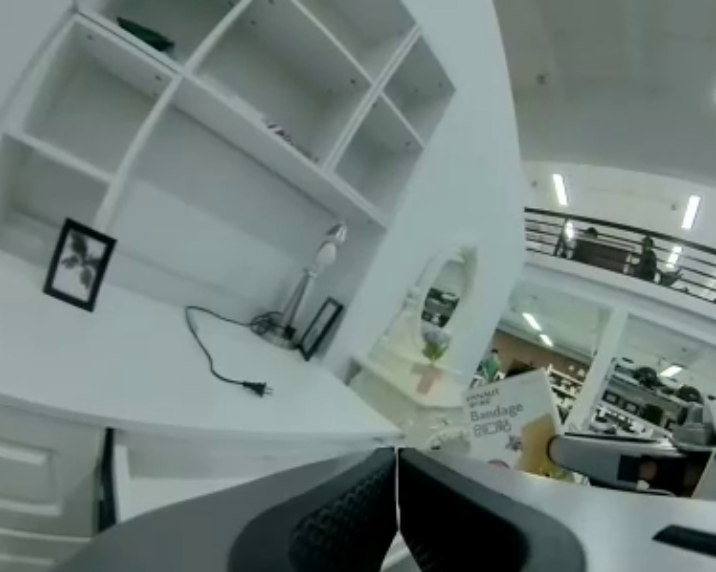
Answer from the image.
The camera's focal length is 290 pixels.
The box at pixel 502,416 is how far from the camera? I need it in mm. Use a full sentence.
The box at pixel 502,416 is at a depth of 214 mm.
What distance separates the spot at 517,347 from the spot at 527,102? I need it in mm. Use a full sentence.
The Euclidean distance from the spot at 517,347 to the spot at 527,102 measures 4216 mm.
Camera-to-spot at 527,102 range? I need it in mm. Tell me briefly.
The camera depth at the spot at 527,102 is 3899 mm.
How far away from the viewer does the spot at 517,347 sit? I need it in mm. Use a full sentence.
In this image, the depth of the spot at 517,347 is roughly 4466 mm.
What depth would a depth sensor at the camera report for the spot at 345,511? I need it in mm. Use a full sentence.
Relative to the camera, the spot at 345,511 sits at a depth of 70 mm.
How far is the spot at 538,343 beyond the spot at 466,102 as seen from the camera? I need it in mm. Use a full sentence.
Subtracting the depth of the spot at 466,102 from that of the spot at 538,343 gives 2945 mm.
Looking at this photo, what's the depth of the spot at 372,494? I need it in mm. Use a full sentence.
The spot at 372,494 appears at a camera distance of 82 mm.
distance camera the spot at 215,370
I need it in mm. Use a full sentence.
From where the picture was taken, the spot at 215,370 is about 542 mm away.
